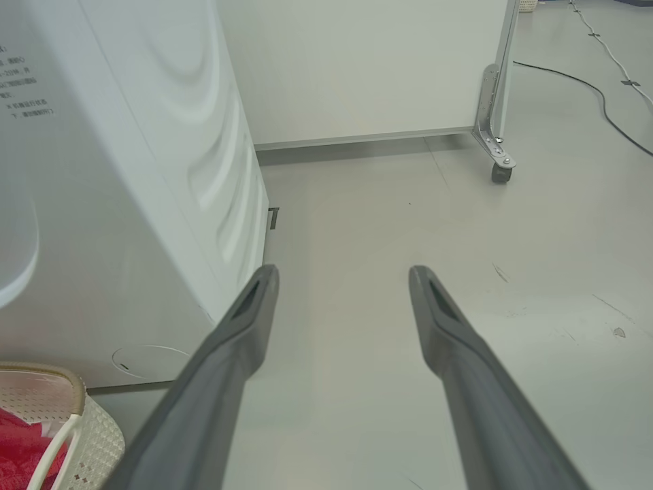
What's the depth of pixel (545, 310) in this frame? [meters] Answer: 0.569 meters
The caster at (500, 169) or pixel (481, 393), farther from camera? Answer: The caster at (500, 169)
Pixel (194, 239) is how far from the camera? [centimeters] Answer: 37.6 centimeters
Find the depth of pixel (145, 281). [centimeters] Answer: 34.1 centimeters
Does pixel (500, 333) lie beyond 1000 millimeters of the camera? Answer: No
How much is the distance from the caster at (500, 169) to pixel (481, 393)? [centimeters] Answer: 87.4 centimeters
